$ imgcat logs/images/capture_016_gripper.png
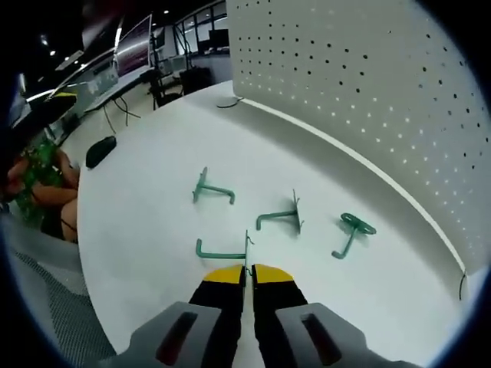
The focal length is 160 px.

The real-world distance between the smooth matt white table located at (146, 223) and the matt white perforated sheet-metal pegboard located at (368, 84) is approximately 32 centimeters.
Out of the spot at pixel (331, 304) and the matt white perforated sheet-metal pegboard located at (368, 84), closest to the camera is the spot at pixel (331, 304).
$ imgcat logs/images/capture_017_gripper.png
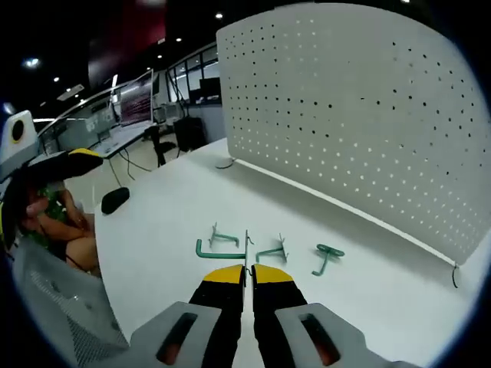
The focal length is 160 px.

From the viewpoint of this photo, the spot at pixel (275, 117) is 29 centimeters away.
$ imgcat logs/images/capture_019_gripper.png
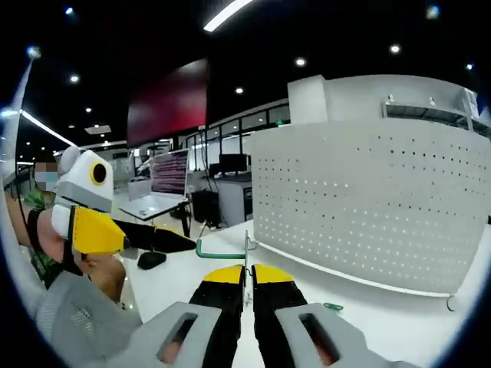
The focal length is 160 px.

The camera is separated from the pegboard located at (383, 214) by 24 centimeters.
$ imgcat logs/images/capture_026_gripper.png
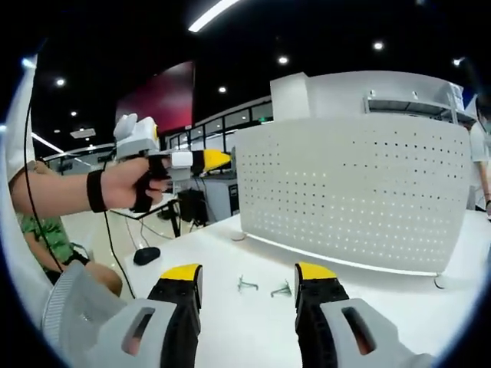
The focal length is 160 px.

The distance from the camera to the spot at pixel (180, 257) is 44 centimeters.
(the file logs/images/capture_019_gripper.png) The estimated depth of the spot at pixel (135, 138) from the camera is 71 centimeters.
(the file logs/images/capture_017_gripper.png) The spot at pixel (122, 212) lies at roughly 31 centimeters from the camera.
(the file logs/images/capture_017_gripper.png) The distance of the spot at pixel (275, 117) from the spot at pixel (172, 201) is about 28 centimeters.
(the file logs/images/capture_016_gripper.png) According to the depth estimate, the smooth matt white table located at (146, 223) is 16 centimeters from the camera.
